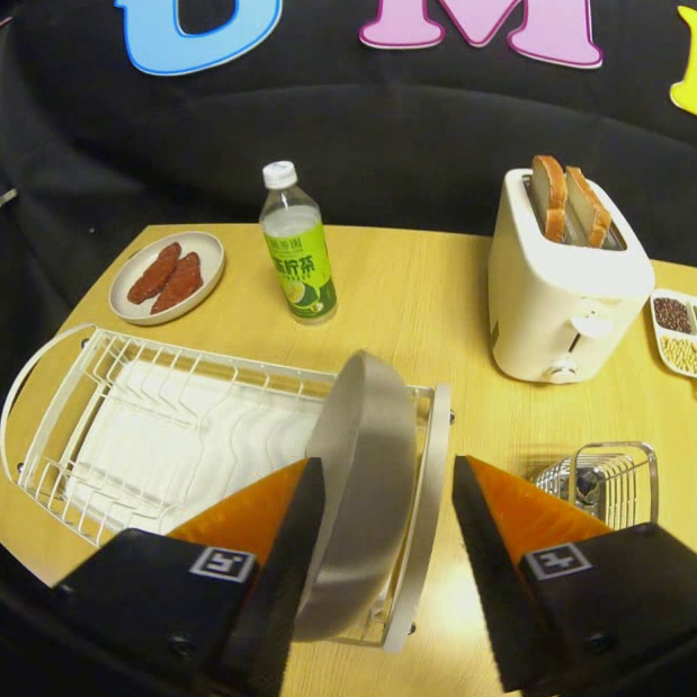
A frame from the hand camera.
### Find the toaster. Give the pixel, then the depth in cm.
(563,288), 25.3 cm

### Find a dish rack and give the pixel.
(159,429)

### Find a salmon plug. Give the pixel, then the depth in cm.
I can't see the salmon plug here.

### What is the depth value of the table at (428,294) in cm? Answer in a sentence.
In this image, the depth of the table at (428,294) is roughly 45.9 cm.

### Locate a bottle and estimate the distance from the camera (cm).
(296,243), 32.4 cm

